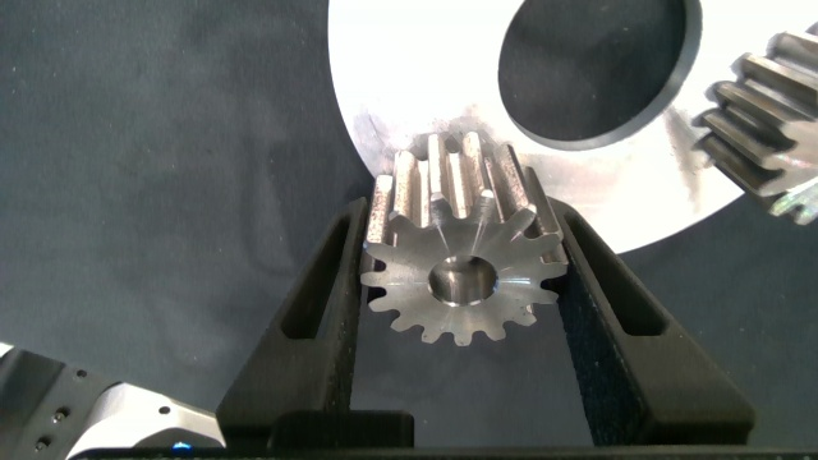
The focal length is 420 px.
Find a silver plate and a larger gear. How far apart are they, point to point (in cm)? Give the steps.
Silver plate: pixel (413, 46), depth: about 10.6 cm
Larger gear: pixel (464, 235), depth: about 9.2 cm
Gap across the image: about 5.0 cm
Depth gap = 10.6 - 9.2 = 1.4 cm
Distance = sqrt(gap across the image^2 + depth gap^2) = sqrt(5.0^2 + 1.4^2) = 5.2 cm
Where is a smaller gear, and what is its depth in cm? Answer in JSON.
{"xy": [759, 146], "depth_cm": 9.5}
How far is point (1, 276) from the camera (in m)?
0.169
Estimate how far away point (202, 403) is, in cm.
22.3
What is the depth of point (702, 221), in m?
0.144
